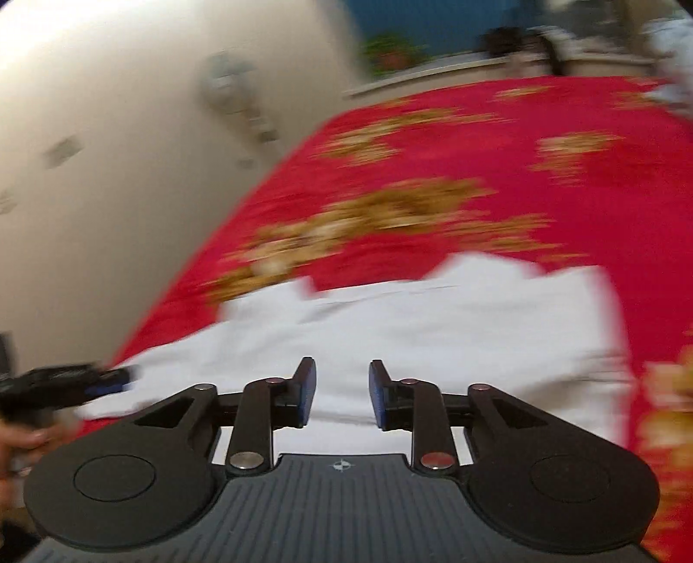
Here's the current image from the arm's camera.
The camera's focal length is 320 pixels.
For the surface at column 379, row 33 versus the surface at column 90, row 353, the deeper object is the surface at column 379, row 33.
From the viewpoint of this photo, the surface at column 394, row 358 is 0.32 m away.
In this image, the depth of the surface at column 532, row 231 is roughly 0.40 m.
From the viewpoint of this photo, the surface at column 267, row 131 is 1.91 m away.
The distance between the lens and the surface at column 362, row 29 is 1.86 m.
